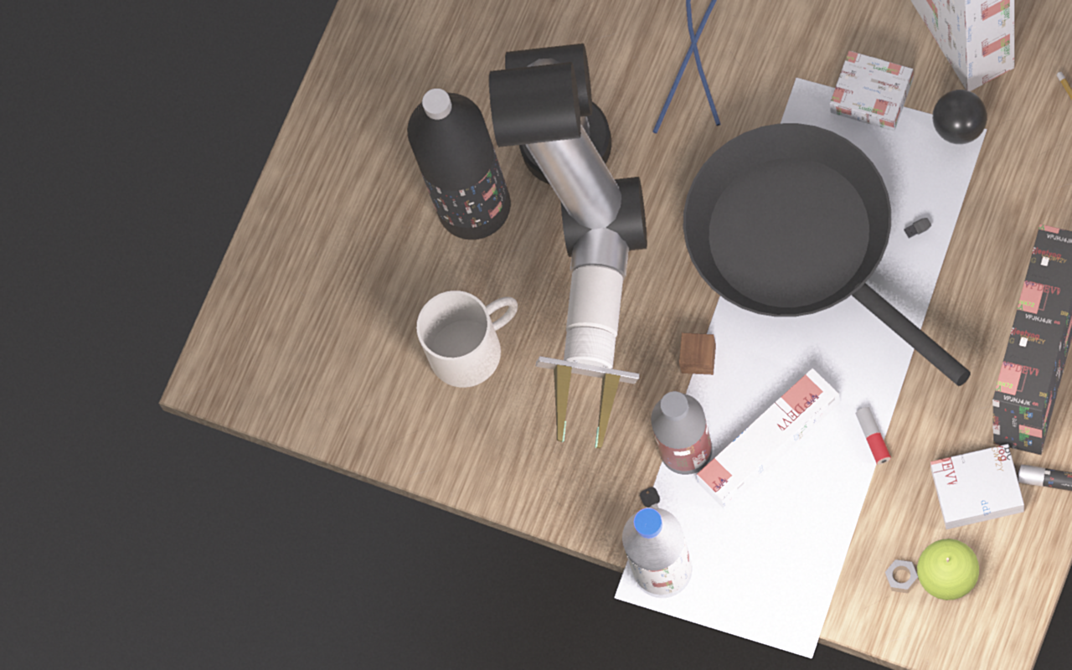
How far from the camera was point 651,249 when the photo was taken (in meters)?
4.379

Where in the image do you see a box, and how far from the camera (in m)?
(768, 438), 4.246 m

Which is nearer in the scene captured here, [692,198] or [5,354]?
[692,198]

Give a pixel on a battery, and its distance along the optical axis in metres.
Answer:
(1045,477), 4.209 metres

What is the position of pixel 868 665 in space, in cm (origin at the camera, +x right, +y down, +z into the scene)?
(44.9, 44.7, 509.1)

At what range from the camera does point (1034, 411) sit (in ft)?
13.452

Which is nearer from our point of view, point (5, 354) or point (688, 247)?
point (688, 247)

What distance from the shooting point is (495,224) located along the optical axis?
4390 mm

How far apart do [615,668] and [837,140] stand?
3.485ft

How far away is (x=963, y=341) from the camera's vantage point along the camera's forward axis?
4.296 m

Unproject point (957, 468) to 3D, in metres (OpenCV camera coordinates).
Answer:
(0.473, 0.150, 4.215)

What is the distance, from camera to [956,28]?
4274 millimetres

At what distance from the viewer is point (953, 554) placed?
4149 mm

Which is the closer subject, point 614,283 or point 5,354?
point 614,283

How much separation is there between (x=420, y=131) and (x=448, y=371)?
0.296 metres

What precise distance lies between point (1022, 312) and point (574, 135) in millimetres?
538

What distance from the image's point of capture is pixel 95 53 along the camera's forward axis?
553.9 centimetres

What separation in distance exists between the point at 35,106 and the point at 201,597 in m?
0.803

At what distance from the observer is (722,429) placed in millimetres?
4294
